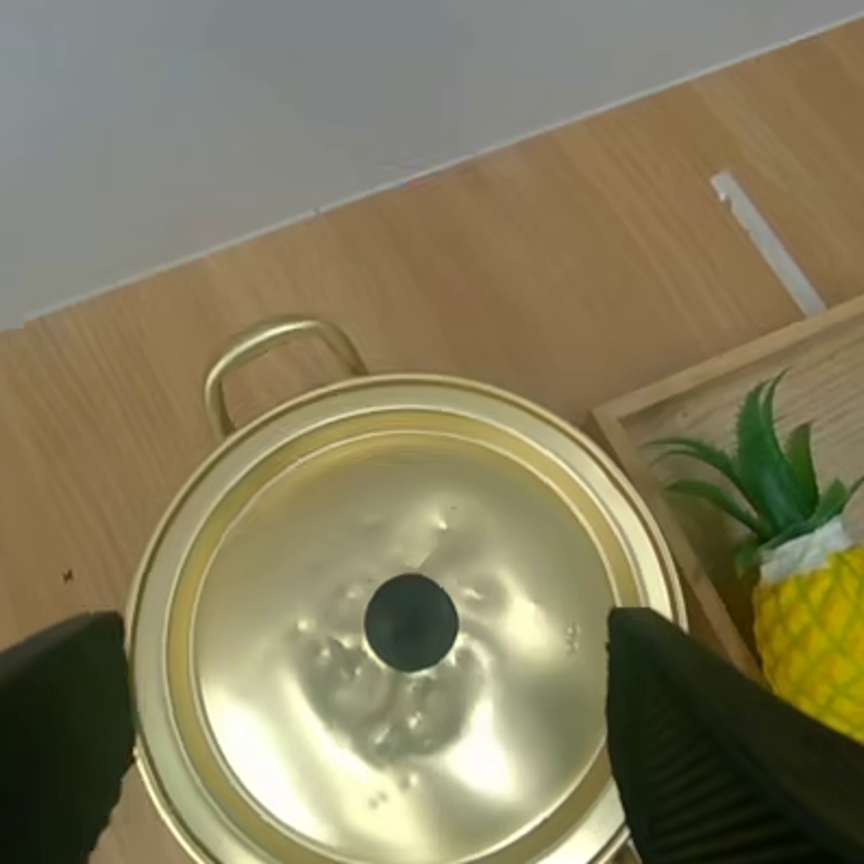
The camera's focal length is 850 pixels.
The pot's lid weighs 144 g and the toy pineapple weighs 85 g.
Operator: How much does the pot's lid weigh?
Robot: The pot's lid weighs 144 g.
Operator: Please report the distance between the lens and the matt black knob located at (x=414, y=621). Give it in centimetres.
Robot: 25.1 cm
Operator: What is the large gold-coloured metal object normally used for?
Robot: It is normally used for cooking food on a stove.
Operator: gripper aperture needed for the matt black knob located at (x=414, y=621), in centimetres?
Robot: 2.8 cm
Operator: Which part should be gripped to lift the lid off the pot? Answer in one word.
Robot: Knob
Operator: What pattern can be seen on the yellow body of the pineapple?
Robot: It has a criss-cross pattern of greenish lines.
